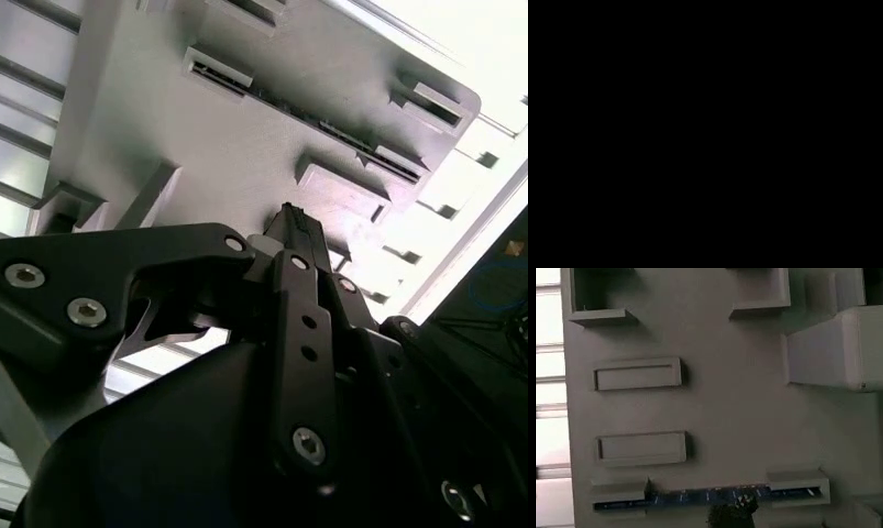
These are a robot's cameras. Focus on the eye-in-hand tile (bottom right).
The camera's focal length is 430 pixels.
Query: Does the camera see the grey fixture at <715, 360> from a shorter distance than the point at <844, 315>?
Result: no
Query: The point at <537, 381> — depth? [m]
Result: about 0.285 m
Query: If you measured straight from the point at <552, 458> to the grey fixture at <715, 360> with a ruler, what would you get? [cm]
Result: about 12.5 cm
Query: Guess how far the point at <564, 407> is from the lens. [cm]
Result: about 28.6 cm
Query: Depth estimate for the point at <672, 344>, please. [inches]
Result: about 10.9 in
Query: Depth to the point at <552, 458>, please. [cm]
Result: about 28.6 cm
